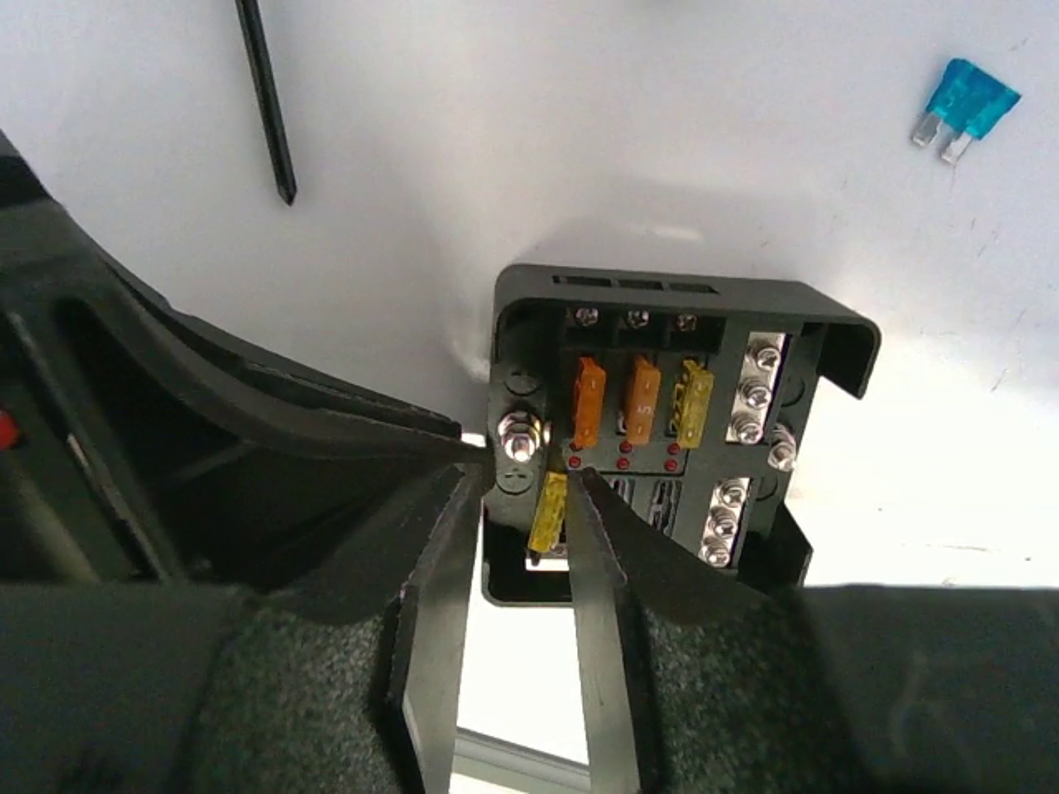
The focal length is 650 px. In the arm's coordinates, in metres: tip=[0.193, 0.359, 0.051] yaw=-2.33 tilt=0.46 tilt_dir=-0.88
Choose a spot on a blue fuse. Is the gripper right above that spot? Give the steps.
Blue fuse: at (972, 100)
Spot straight below the gripper: (507, 410)
Error right in the picture: about 0.112 m
Error up in the picture: about 0.079 m
Picture right, in the arm's axes = (cos(yaw), sin(yaw)) = (cos(-2.33), sin(-2.33)) = (-0.688, -0.725)
Picture up, in the arm's axes = (-sin(yaw), cos(yaw)) = (0.725, -0.688)
Move = error right * picture right + error up * picture up = 0.112 * (-0.688, -0.725) + 0.079 * (0.725, -0.688) = (-0.020, -0.136) m
Target = tip + move = (0.193, 0.359) + (-0.020, -0.136) = (0.173, 0.223) m
Length of the move = sqrt((-0.020)^2 + (-0.136)^2) = 0.137 m
Lined up (within 0.02 m)? 0.137 >= 0.02, so no
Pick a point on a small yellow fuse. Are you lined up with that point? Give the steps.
Small yellow fuse: at (697, 381)
Spot straight below the gripper: (507, 410)
Error right in the picture: about 0.043 m
Error up in the picture: about 0.022 m
Picture right, in the arm's axes = (cos(yaw), sin(yaw)) = (cos(-2.33), sin(-2.33)) = (-0.688, -0.725)
Picture up, in the arm's axes = (-sin(yaw), cos(yaw)) = (0.725, -0.688)
Move = error right * picture right + error up * picture up = 0.043 * (-0.688, -0.725) + 0.022 * (0.725, -0.688) = (-0.014, -0.046) m
Target = tip + move = (0.193, 0.359) + (-0.014, -0.046) = (0.179, 0.313) m
Length of the move = sqrt((-0.014)^2 + (-0.046)^2) = 0.048 m
Lined up (within 0.02 m)? 0.048 >= 0.02, so no
